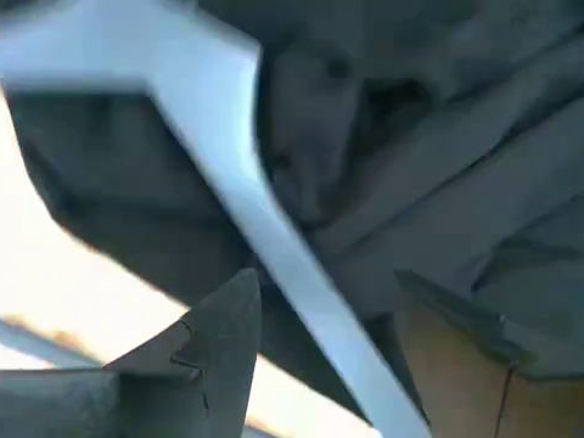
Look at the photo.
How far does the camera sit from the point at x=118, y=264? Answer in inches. 6.3in.
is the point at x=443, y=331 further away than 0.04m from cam Yep.
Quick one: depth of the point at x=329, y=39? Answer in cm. 15.4cm.
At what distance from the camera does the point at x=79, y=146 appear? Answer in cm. 14.8cm.
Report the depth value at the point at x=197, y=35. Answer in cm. 14.7cm.
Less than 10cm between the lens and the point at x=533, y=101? Nope.
